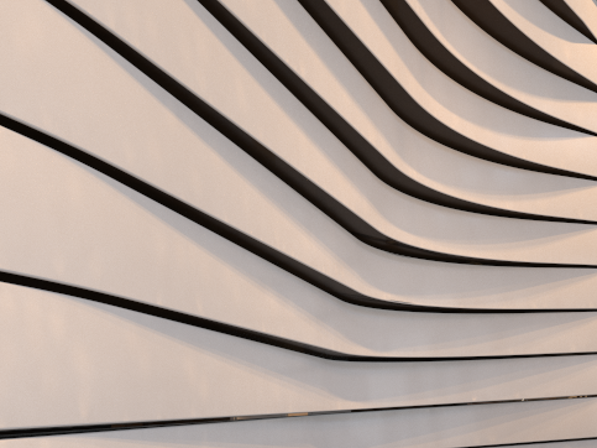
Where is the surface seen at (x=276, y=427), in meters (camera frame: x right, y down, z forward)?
(-0.06, 0.54, 2.88)

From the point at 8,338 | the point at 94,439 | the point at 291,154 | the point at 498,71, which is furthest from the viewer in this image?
the point at 498,71

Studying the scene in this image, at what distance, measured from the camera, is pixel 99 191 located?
5.04 ft

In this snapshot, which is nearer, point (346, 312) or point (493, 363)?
point (346, 312)

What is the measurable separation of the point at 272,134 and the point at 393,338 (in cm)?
175

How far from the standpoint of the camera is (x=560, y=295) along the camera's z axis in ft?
14.7

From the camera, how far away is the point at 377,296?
11.8 ft

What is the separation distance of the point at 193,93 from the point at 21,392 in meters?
0.76

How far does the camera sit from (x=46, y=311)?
1.35 m

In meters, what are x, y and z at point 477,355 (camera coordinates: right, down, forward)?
(0.71, 0.52, 4.28)

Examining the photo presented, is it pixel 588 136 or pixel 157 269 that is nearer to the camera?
pixel 157 269

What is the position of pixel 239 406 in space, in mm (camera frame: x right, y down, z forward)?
(-125, 380, 2266)

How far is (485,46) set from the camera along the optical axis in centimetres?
384

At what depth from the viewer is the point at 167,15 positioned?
1.80 metres

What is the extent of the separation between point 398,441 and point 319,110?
6.03 ft

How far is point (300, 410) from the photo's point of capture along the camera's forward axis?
2.98 m

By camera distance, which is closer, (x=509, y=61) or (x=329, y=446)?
(x=329, y=446)

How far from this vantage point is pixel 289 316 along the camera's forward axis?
8.80 feet

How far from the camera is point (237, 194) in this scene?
7.09 feet

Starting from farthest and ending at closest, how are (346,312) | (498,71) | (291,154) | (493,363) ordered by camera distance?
(493,363), (498,71), (346,312), (291,154)

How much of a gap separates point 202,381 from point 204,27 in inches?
24.4

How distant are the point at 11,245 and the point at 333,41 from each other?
165 centimetres

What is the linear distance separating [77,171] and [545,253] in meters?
3.22
